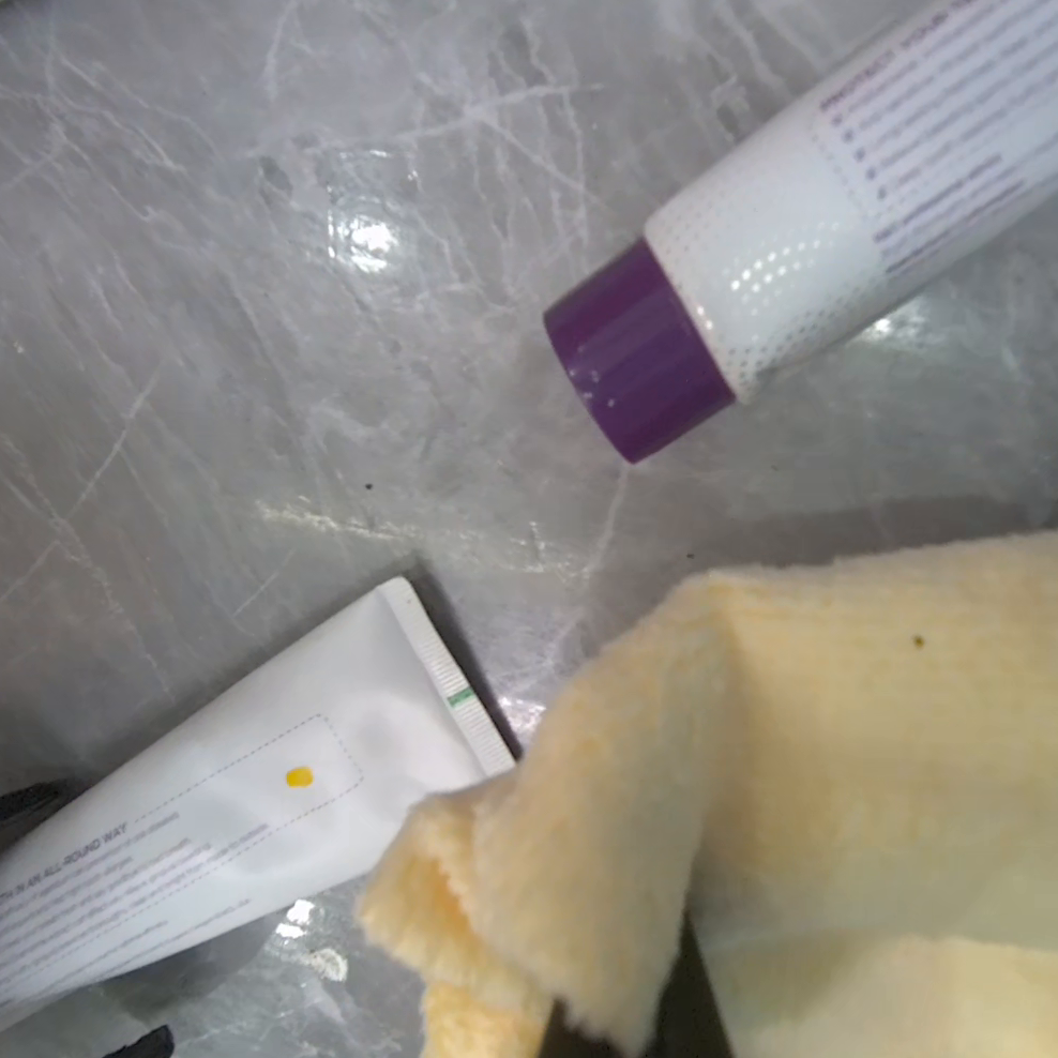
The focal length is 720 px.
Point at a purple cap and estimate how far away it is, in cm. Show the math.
Position in the image: (625, 338)
Opposite edges: (576, 389), (691, 319)
Apparent size = √((691 − 576)² + (389 − 319)²) = 135 px
Real size ≈ 1.9 cm
Depth = focal length × real size / apparent size = 720 × 1.9 / 135 = 10.1 cm
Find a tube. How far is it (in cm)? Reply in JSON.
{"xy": [261, 803], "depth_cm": 14.7}
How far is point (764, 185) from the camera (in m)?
0.095
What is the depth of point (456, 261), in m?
0.131
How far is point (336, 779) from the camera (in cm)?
14.7
